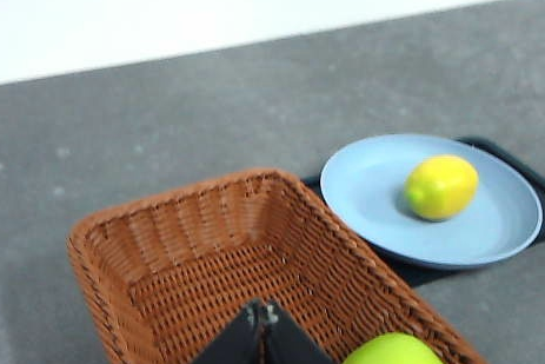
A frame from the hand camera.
In reality, the lemon at (443, 185) is 0.067m wide.
From the lens, the basket is about 0.443m away.
As for the plate and the lemon at (443, 185), the farther away is the plate.
